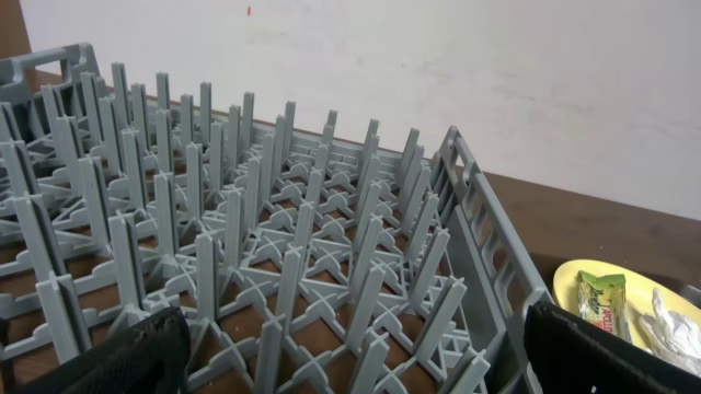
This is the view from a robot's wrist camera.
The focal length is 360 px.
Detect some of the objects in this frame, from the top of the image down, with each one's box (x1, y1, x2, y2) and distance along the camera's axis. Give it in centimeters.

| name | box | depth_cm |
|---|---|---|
| gray plastic dish rack | [0, 44, 550, 393] | 32.3 |
| yellow plate | [553, 259, 701, 349] | 39.8 |
| green snack packet | [578, 271, 631, 343] | 35.8 |

